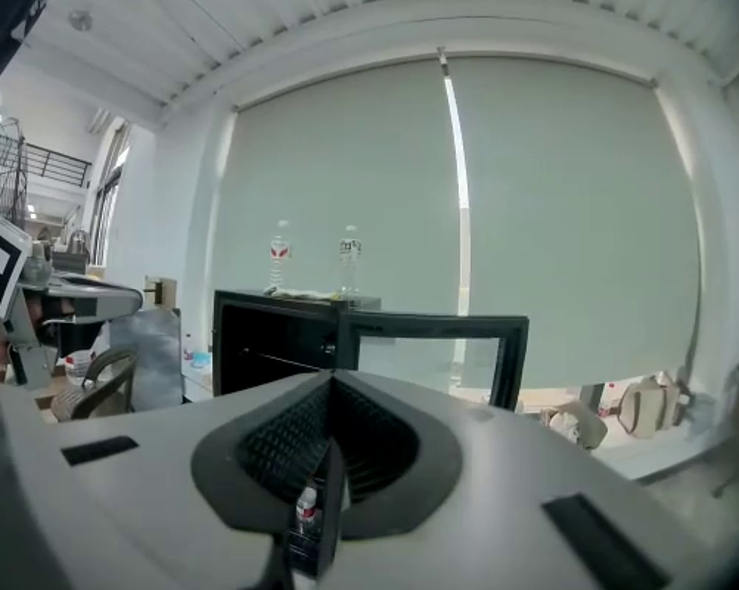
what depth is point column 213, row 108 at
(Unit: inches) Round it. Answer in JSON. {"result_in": 50}
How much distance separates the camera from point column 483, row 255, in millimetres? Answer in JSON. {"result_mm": 1071}
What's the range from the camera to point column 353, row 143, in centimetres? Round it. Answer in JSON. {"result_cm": 120}
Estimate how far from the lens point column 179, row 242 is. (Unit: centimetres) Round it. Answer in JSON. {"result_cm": 134}
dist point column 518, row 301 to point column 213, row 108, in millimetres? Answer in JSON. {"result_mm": 2728}
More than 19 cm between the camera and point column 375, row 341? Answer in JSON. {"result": true}
